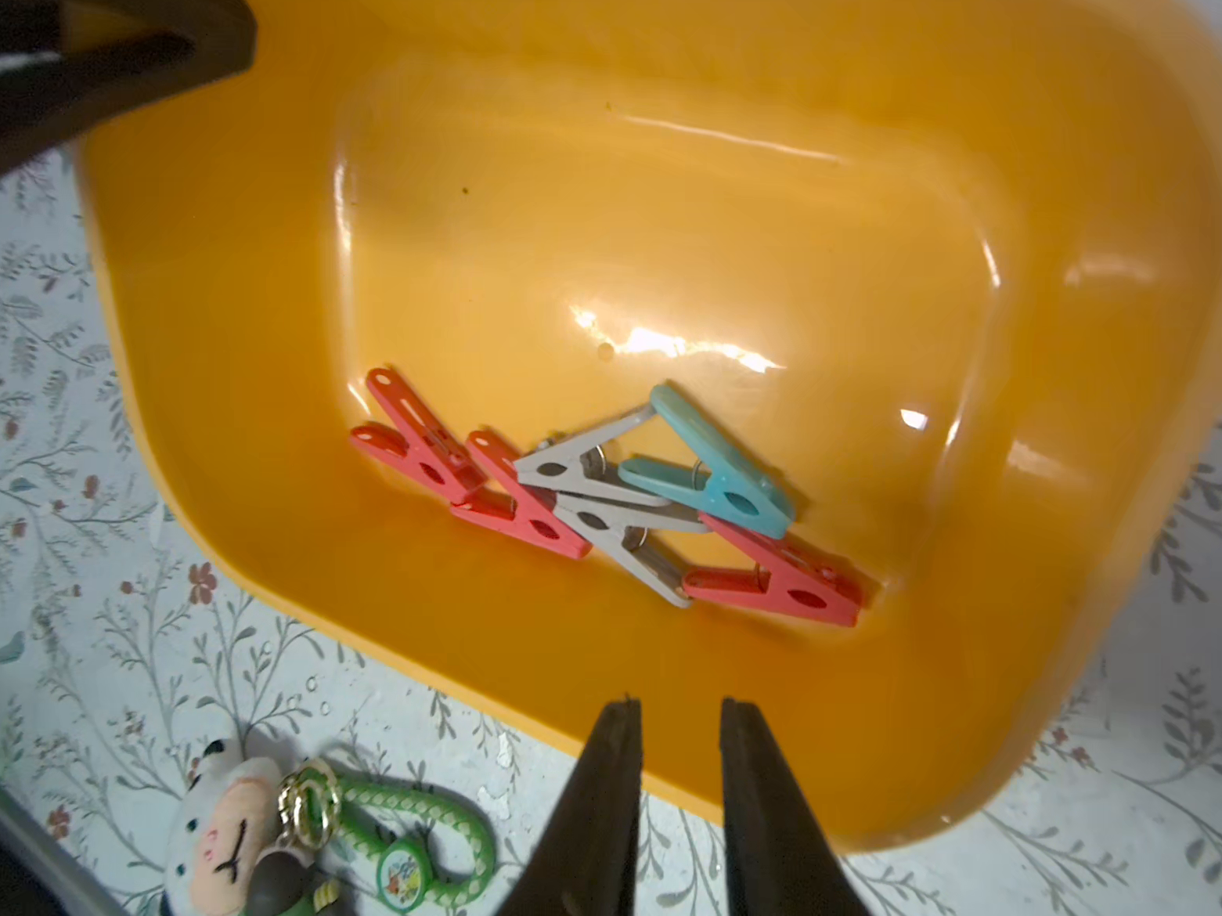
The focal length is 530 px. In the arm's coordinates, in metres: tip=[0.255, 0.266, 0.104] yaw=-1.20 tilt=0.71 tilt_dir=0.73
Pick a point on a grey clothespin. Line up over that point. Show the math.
Grey clothespin: at (614, 526)
Where the gripper would land: (750, 658)
Gap right in the image ≈ -0.044 m
Gap up in the image ≈ 0.039 m
Image right, in the arm's axes = (cos(yaw), sin(yaw)) = (cos(-1.20), sin(-1.20)) = (0.362, -0.932)
Image up, in the arm's axes = (-sin(yaw), cos(yaw)) = (0.932, 0.362)
Move = gap right × image right + gap up × image up = -0.044 × (0.362, -0.932) + 0.039 × (0.932, 0.362) = (0.020, 0.055) m
New position = tip + move = (0.255, 0.266) + (0.020, 0.055) = (0.275, 0.321) m
Distance to move = √(0.020² + 0.055²) = 0.059 m
Lined up before moving (within 0.02 m)? 0.059 ≥ 0.02, so no
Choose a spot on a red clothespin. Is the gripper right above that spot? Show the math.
Red clothespin: at (802, 588)
Where the gripper would land: (750, 658)
Gap right in the image ≈ 0.017 m
Gap up in the image ≈ 0.020 m
Image right, in the arm's axes = (cos(yaw), sin(yaw)) = (cos(-1.20), sin(-1.20)) = (0.362, -0.932)
Image up, in the arm's axes = (-sin(yaw), cos(yaw)) = (0.932, 0.362)
Move = gap right × image right + gap up × image up = 0.017 × (0.362, -0.932) + 0.020 × (0.932, 0.362) = (0.025, -0.009) m
New position = tip + move = (0.255, 0.266) + (0.025, -0.009) = (0.280, 0.257) m
Distance to move = √(0.025² + (-0.009)²) = 0.027 m
Lined up (within 0.02 m)? 0.027 ≥ 0.02, so no
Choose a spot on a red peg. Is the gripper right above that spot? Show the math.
Red peg: at (520, 513)
Where the gripper would land: (750, 658)
Gap right in the image ≈ -0.080 m
Gap up in the image ≈ 0.043 m
Image right, in the arm's axes = (cos(yaw), sin(yaw)) = (cos(-1.20), sin(-1.20)) = (0.362, -0.932)
Image up, in the arm's axes = (-sin(yaw), cos(yaw)) = (0.932, 0.362)
Move = gap right × image right + gap up × image up = -0.080 × (0.362, -0.932) + 0.043 × (0.932, 0.362) = (0.011, 0.090) m
New position = tip + move = (0.255, 0.266) + (0.011, 0.090) = (0.266, 0.356) m
Distance to move = √(0.011² + 0.090²) = 0.091 m
Lined up (within 0.02 m)? 0.091 ≥ 0.02, so no
